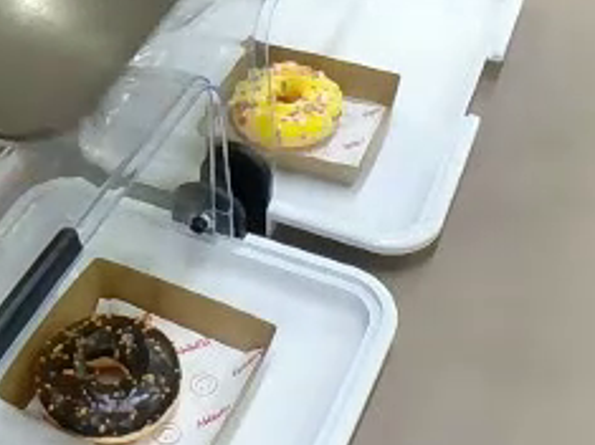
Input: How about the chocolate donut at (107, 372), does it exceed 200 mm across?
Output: no
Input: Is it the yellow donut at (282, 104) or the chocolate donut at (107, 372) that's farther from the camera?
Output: yellow donut
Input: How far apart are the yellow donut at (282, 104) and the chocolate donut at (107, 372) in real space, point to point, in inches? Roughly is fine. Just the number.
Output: 12
